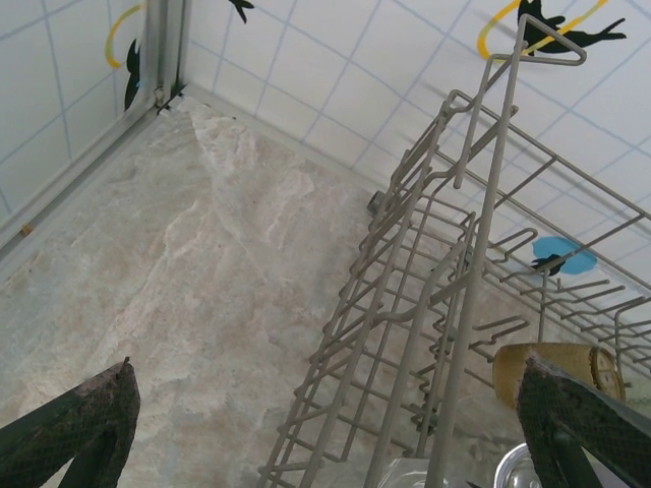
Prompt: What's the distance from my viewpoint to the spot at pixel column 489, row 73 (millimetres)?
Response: Looks like 388mm.

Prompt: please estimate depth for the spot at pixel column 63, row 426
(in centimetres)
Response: The camera is 6.8cm from the spot at pixel column 63, row 426.

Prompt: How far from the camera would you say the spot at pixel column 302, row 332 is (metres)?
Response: Depth: 0.375m.

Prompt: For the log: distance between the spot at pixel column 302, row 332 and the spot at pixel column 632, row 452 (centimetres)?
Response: Estimated: 32.4cm.

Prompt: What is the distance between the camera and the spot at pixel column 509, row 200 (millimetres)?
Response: It's 496mm away.

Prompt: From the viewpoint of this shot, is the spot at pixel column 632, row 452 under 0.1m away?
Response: yes

